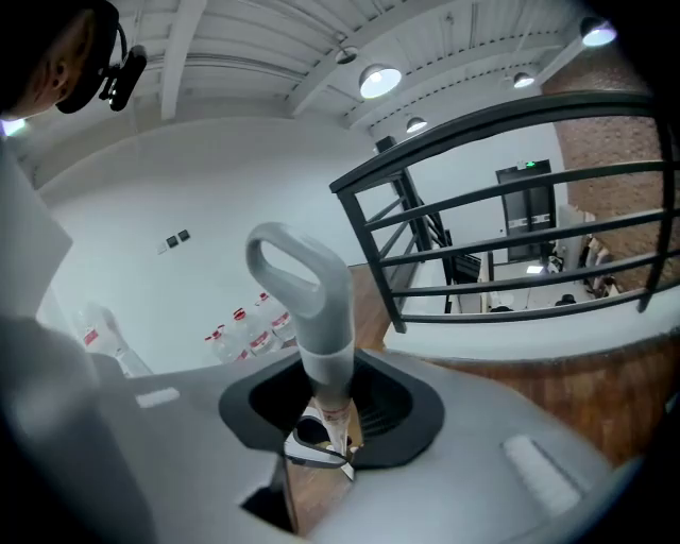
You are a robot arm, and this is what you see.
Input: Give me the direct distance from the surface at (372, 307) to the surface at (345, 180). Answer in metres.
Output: 1.11 metres
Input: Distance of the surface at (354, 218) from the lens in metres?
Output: 0.67 metres
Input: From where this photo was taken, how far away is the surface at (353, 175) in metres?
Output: 0.57 metres
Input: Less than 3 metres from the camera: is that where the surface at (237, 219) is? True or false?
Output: true
